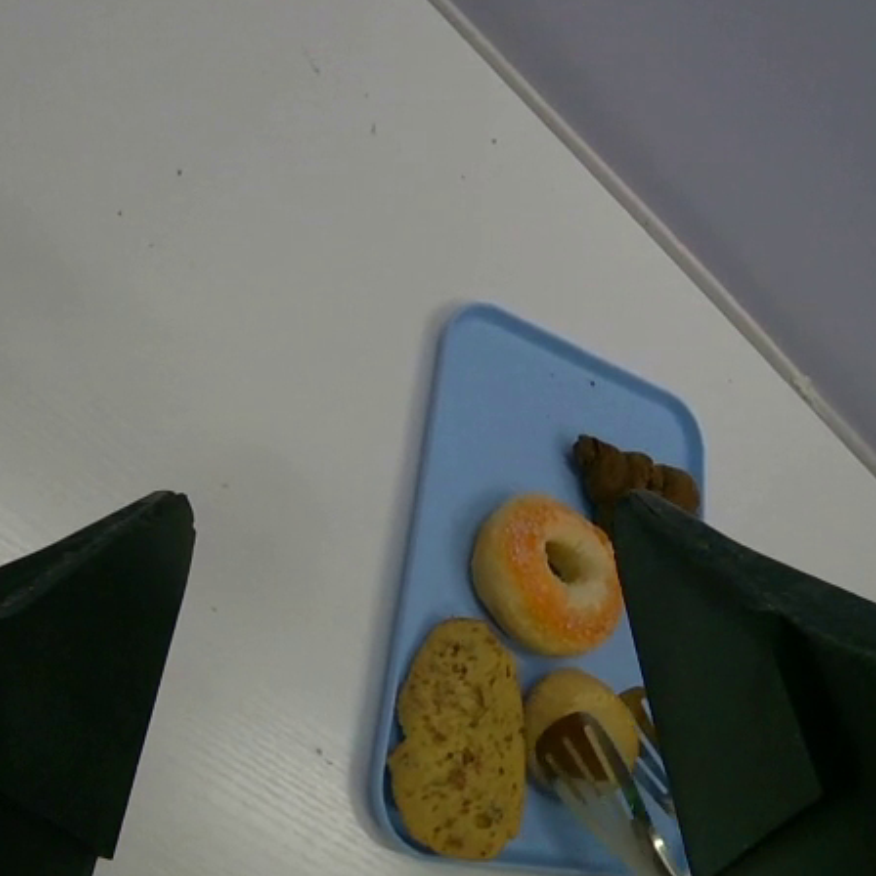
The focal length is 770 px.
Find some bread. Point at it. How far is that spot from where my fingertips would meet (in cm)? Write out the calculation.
Where the fingertips would meet: at (401, 507), depth ≈ 14.9 cm
Bread: at (458, 763), depth ≈ 34.7 cm
Ahead = object depth − fingertip depth = 34.7 − 14.9 = 19.8 cm
Right of the fingertips ≈ 1.8 cm
Down from the fingertips ≈ 13.9 cm
Total distance = √(ahead² + right² + down²) = √(19.8² + 1.8² + 13.9²) = 24.3 cm
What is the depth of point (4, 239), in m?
0.339
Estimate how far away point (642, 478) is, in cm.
46.4
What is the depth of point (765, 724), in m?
0.088
